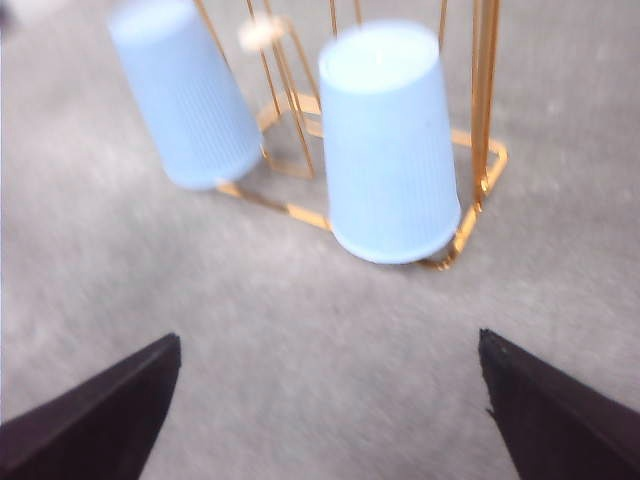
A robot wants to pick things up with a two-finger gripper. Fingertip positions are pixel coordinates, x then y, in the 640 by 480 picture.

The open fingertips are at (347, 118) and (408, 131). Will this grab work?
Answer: No

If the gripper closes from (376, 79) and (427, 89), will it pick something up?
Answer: No

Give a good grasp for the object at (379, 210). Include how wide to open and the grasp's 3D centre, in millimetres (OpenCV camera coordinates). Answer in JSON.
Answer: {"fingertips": [[302, 136], [468, 108]], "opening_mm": 83, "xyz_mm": [27, -58, 226]}

